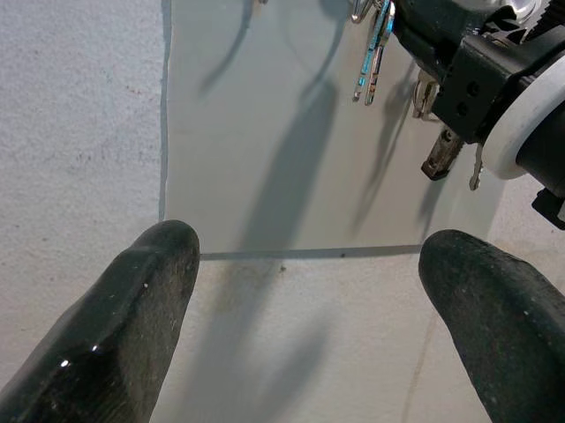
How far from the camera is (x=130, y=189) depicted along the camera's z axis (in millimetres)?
226

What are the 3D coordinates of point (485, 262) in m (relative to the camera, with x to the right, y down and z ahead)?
(0.043, 0.011, 0.076)

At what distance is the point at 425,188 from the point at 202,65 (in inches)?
7.84

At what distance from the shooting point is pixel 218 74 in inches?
8.51

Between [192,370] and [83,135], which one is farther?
[192,370]

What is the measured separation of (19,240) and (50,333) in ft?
0.642

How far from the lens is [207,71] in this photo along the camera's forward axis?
0.701 ft

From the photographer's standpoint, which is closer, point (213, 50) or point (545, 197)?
point (545, 197)

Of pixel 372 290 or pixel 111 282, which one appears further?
pixel 372 290

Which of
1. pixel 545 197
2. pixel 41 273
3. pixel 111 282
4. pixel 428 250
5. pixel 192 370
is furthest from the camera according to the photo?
pixel 192 370

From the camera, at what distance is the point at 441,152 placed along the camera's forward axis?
192 millimetres

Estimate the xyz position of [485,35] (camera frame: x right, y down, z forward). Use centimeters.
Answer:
(7.8, -6.9, 14.0)

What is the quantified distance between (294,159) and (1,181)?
0.175m

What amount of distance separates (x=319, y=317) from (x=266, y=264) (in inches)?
3.15

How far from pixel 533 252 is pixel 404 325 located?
0.167 metres

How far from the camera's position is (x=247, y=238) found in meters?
0.265

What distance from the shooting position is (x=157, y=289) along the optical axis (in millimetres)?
70

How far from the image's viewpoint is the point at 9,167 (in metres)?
0.201

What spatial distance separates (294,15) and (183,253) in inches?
7.31

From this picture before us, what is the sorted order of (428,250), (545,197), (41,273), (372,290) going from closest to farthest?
(428,250) < (545,197) < (41,273) < (372,290)

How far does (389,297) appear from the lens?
13.33 inches

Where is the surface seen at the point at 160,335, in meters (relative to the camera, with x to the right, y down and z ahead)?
(-0.026, 0.026, 0.074)

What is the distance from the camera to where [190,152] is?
229 millimetres
